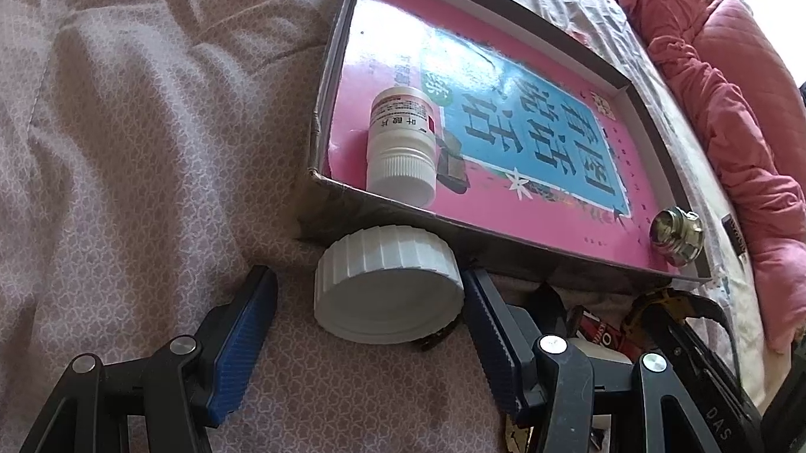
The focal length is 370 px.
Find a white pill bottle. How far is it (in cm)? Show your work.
Position in the image: (401, 138)
Opposite edges: (367, 143), (438, 147)
Span in pixels = √((438 − 367)² + (147 − 143)²) = 71 px
Physical span ≈ 2.6 cm
Distance from the camera = focal length × physical span ÷ span in pixels = 370 × 2.6 ÷ 71 = 13.5 cm
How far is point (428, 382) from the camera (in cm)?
11.6
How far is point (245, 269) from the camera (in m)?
0.110
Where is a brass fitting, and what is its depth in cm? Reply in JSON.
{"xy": [676, 234], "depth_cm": 18.4}
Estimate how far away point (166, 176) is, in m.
0.108
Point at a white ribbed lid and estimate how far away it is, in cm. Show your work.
Position in the image: (386, 285)
Opposite edges: (315, 285), (462, 285)
Span in pixels = 462 − 315 = 147 px
Physical span ≈ 4.4 cm
Distance from the camera = focal length × physical span ÷ span in pixels = 370 × 4.4 ÷ 147 = 11.1 cm
